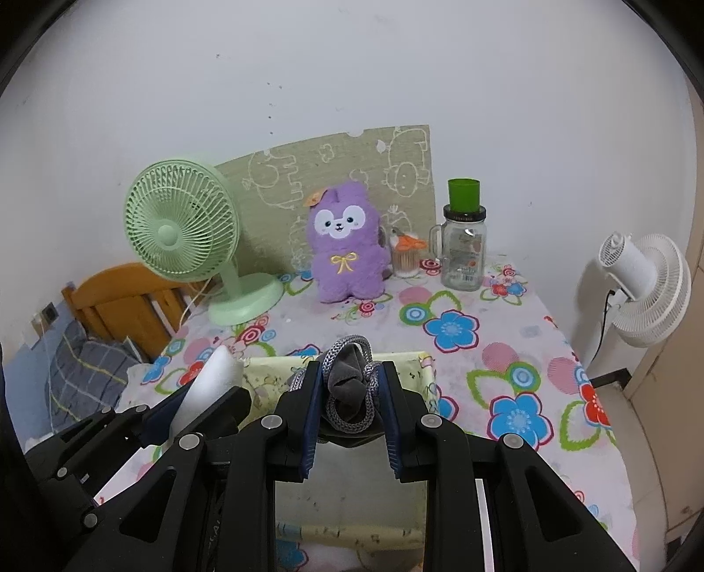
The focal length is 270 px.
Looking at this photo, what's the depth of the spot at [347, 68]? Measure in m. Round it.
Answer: Roughly 0.36 m.
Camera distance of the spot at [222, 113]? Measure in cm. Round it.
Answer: About 42 cm.
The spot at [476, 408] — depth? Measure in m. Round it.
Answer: The depth is 0.26 m.
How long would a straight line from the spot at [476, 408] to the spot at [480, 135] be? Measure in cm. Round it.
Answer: 48 cm or so.
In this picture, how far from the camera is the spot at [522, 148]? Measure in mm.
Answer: Its depth is about 407 mm.
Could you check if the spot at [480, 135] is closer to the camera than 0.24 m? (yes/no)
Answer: No.
